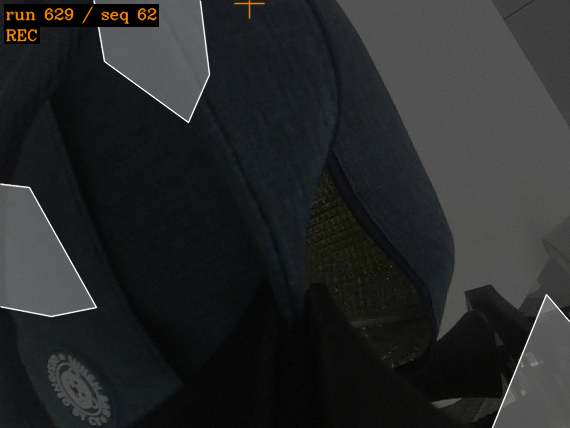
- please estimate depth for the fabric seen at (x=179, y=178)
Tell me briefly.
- Depth: 0.111 m.
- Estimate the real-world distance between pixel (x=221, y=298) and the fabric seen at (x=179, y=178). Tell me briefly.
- Best guess: 0.034 m.
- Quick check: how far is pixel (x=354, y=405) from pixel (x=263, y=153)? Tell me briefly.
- Estimated: 0.057 m.
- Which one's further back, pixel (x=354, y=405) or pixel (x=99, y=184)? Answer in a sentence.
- Pixel (x=99, y=184) is further.
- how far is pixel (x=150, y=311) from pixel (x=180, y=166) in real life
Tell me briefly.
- Roughly 0.046 m in a straight line.
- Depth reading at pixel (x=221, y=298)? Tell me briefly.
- 0.117 m from the camera.
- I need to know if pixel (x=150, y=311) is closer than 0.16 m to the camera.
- Yes
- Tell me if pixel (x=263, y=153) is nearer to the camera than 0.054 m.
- No
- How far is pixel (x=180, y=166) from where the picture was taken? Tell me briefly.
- About 0.110 m from the camera.
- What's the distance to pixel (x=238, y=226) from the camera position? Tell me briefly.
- Roughly 0.109 m from the viewpoint.
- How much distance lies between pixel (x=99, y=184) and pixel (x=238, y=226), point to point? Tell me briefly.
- Approximately 0.043 m.
